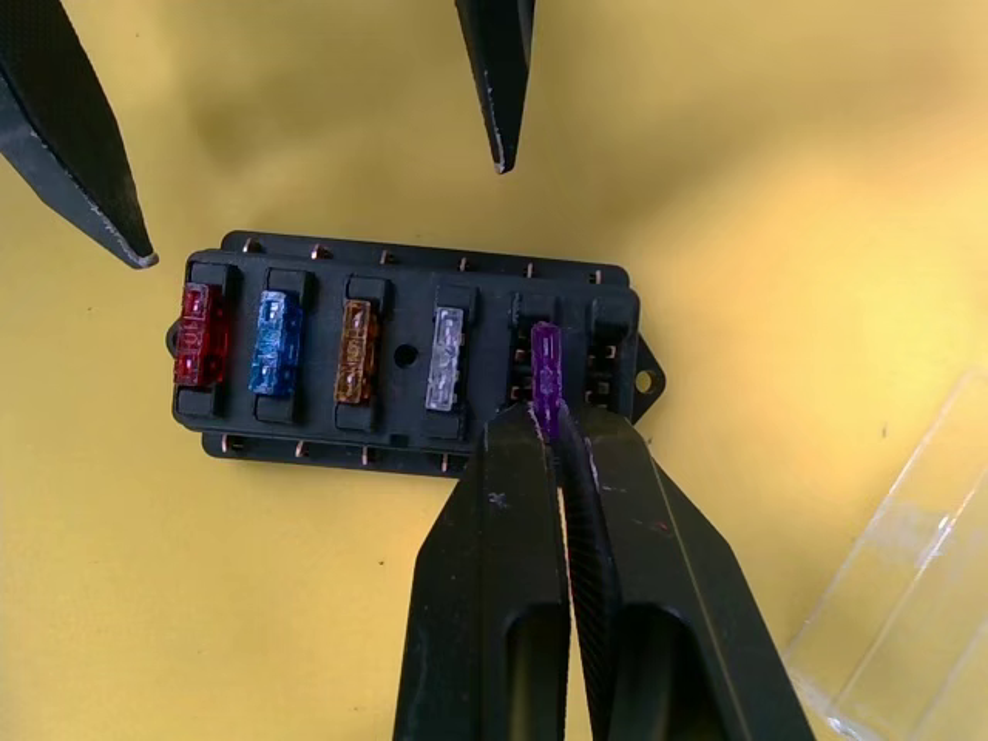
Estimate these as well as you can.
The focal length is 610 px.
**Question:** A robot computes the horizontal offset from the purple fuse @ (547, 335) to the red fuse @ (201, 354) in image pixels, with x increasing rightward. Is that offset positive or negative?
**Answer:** negative

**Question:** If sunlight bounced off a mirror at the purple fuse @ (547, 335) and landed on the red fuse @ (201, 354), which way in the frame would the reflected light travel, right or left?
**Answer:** left

